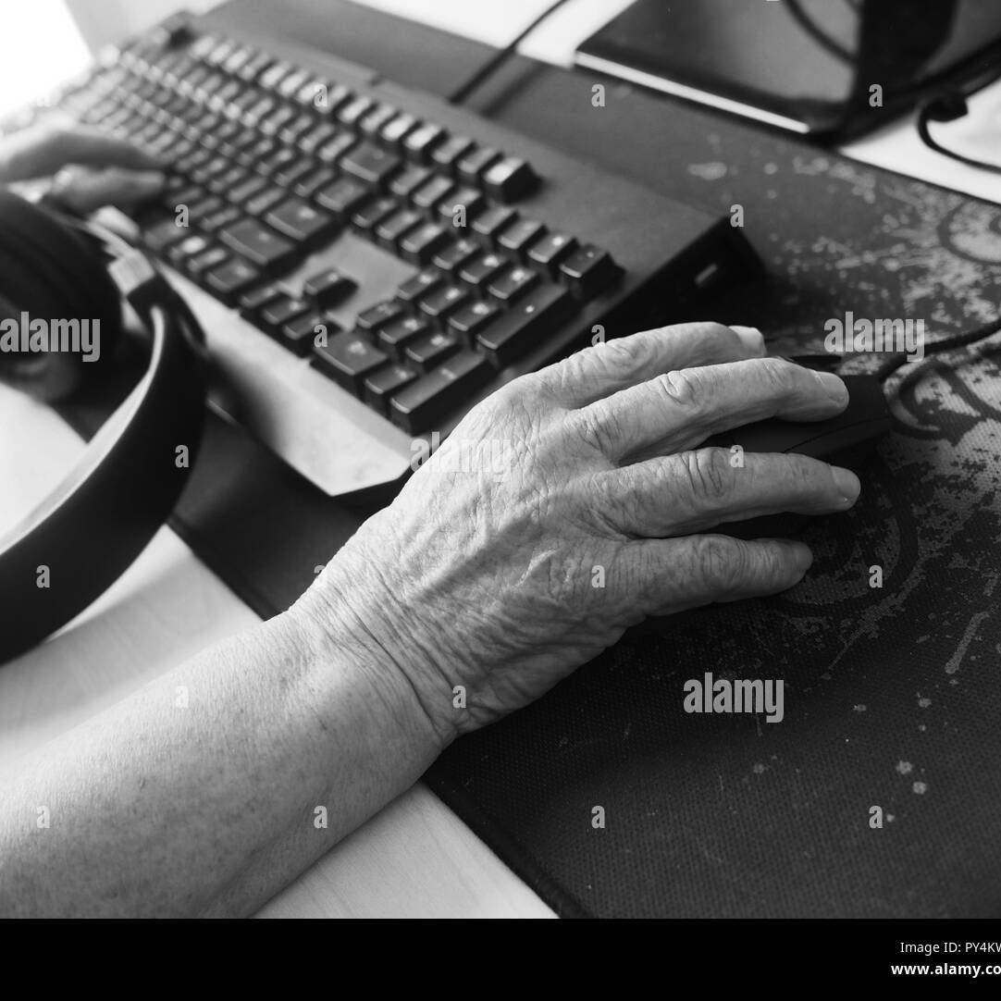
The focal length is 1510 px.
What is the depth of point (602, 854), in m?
0.356
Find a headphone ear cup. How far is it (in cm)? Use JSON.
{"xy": [4, 285], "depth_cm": 48.4}
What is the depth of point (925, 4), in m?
0.494
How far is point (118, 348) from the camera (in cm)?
52.9
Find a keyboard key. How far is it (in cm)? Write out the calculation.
Location: (439, 391)
Endpoints: (395, 423), (486, 360)
Apparent size = √((486 - 395)² + (423 - 360)²) = 111 px
True size ≈ 3.1 cm
Distance = focal length × true size / apparent size = 1510 × 3.1 / 111 = 42.2 cm
